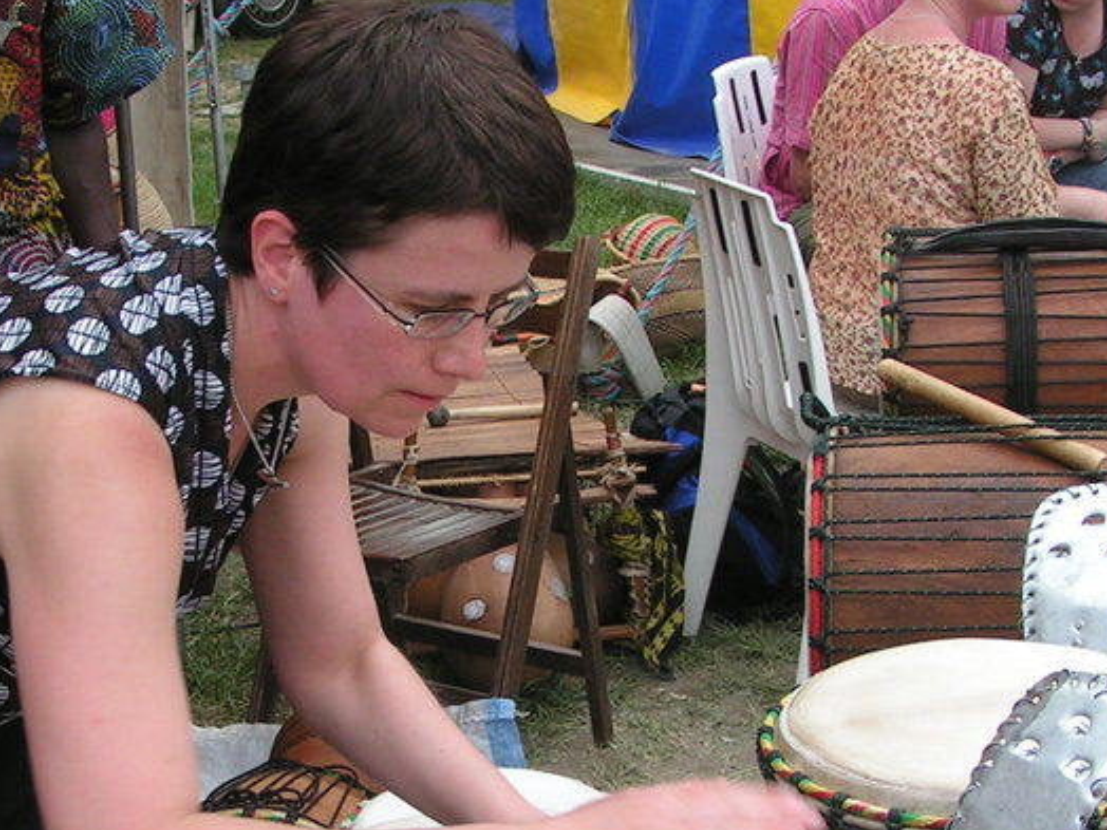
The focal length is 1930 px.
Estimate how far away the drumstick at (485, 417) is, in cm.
467.6
